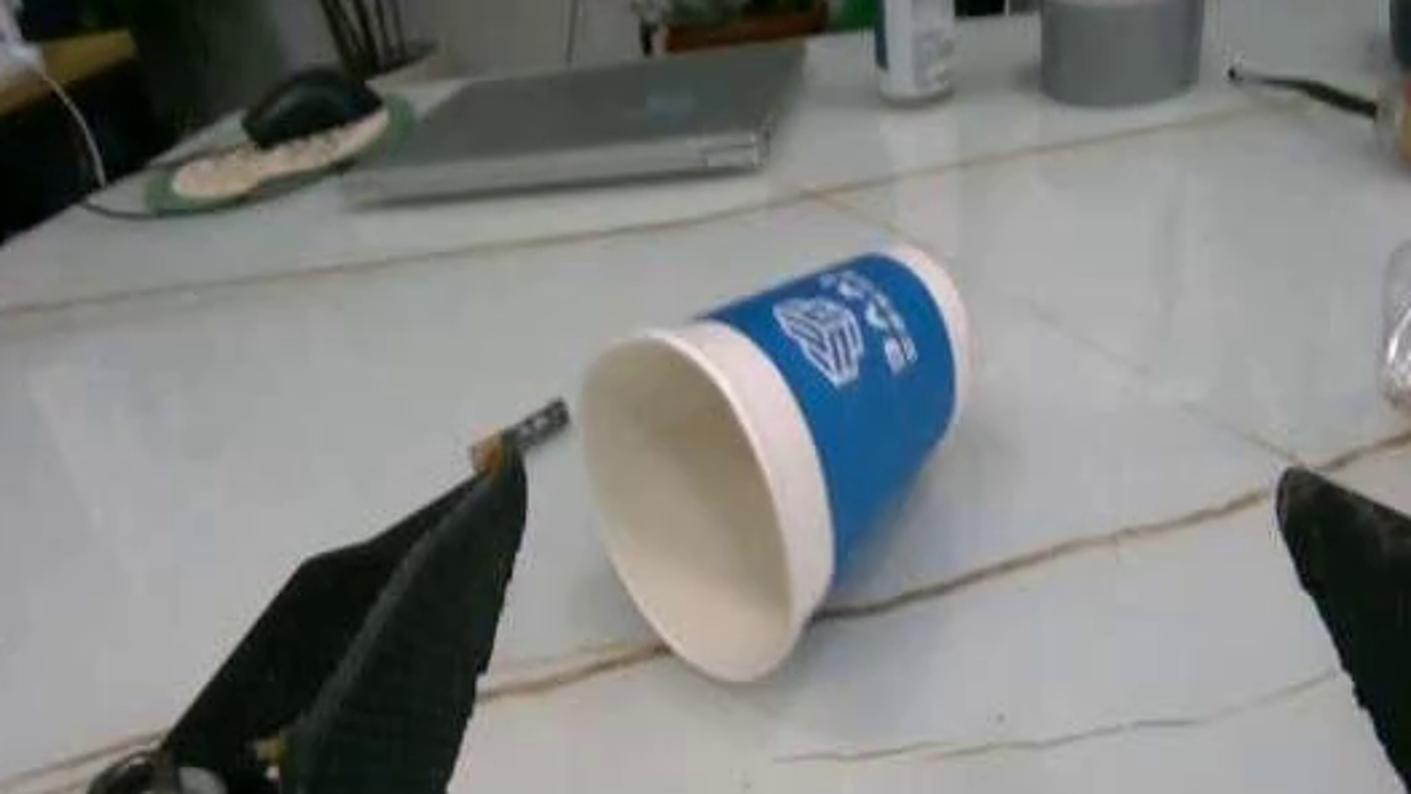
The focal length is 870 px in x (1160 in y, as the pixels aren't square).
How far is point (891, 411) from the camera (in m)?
0.263
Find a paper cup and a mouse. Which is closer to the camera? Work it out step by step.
Paper cup: at (757, 433), depth ≈ 22.0 cm
Mouse: at (323, 97), depth ≈ 74.7 cm
Comparison: 22.0 < 74.7
Closer: paper cup
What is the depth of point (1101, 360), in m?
0.350
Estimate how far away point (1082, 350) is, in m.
0.358
